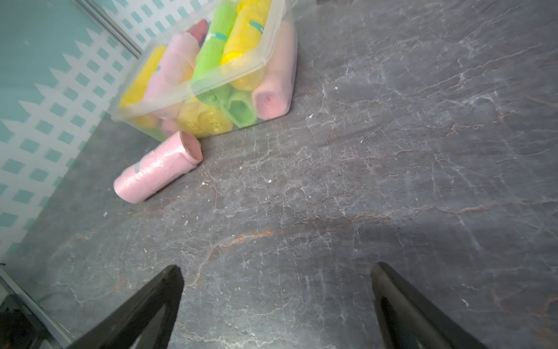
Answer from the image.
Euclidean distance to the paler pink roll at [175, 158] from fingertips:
9.7 inches.
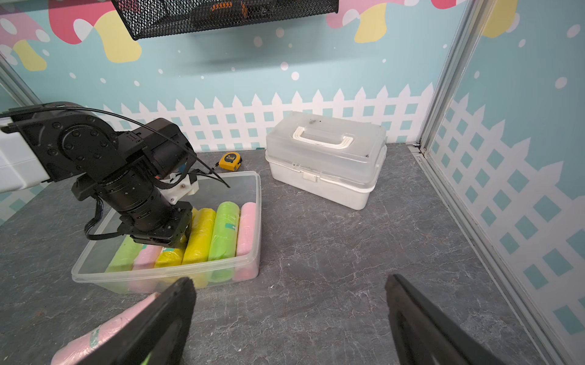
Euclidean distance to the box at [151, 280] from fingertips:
13.3 inches.
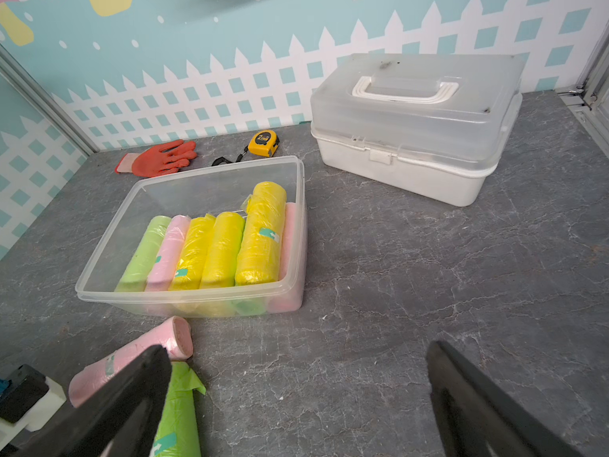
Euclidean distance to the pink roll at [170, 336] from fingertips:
11.4 inches.
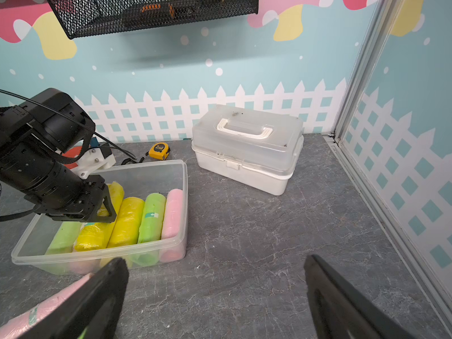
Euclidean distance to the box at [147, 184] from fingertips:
17.0 inches.
